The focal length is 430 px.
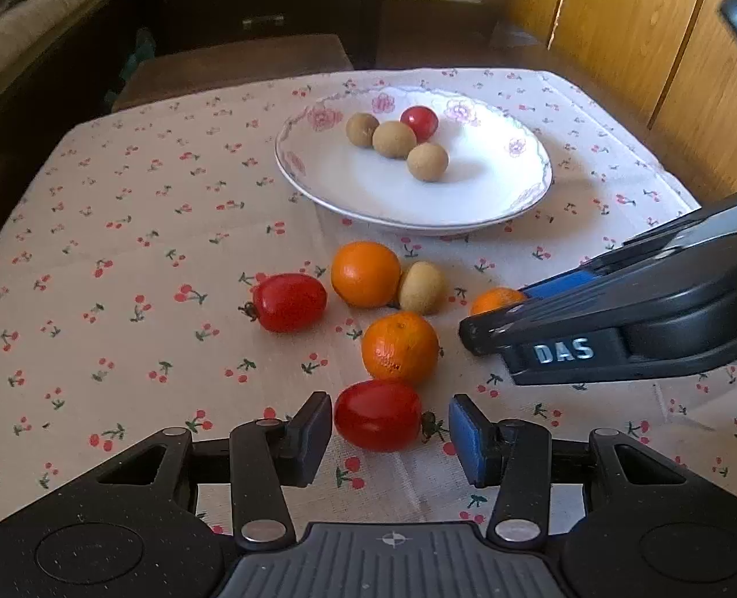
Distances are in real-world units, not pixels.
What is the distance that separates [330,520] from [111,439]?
0.106 metres

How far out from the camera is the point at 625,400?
0.187 meters

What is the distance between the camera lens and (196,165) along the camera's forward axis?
11.88 inches

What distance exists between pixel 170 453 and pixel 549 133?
386 mm

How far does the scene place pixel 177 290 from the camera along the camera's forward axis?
0.725ft

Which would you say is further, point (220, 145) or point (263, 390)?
point (220, 145)

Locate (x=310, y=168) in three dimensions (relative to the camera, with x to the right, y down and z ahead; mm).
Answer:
(-39, -85, 273)

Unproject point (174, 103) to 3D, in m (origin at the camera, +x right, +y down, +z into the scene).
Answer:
(-0.198, -0.197, 0.373)

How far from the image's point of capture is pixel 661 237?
13.9 cm

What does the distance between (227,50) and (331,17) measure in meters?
0.495

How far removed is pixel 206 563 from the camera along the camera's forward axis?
51mm

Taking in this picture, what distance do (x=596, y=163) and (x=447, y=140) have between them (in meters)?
0.134

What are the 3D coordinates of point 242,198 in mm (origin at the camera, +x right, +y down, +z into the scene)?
(-84, -67, 273)

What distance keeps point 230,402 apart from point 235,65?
413 mm

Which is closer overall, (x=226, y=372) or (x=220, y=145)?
(x=226, y=372)

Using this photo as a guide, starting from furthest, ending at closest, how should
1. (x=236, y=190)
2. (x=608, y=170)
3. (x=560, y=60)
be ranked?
(x=560, y=60) → (x=608, y=170) → (x=236, y=190)

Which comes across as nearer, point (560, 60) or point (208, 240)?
point (208, 240)

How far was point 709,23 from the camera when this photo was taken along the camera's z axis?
1.495 feet

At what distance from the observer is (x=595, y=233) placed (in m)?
0.266

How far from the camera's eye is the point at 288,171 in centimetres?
23.9

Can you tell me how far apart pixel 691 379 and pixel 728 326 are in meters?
0.174

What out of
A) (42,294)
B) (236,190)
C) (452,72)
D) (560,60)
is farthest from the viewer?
(560,60)

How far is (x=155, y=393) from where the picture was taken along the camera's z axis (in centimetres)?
18.2
